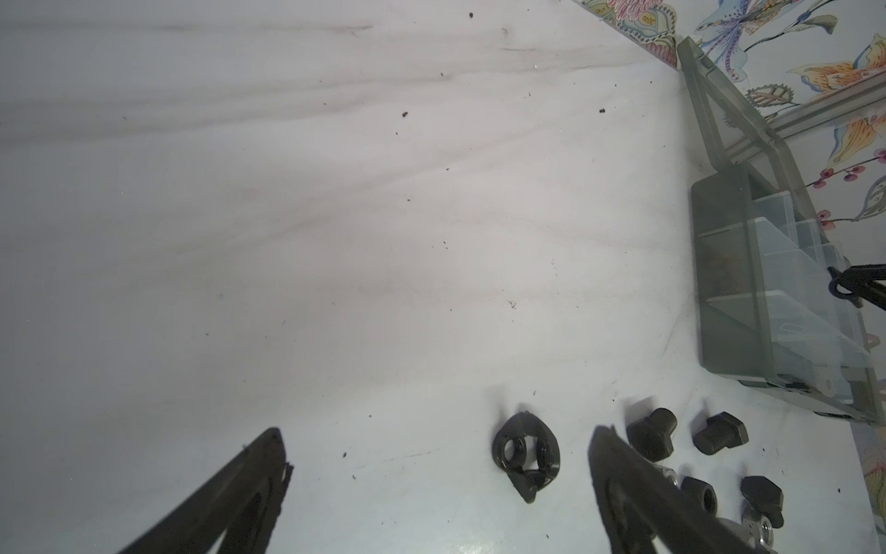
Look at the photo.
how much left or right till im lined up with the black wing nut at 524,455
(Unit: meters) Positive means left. -0.048
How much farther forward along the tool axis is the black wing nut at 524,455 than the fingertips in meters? 0.048
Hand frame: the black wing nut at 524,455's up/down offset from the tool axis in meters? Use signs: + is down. 0.076
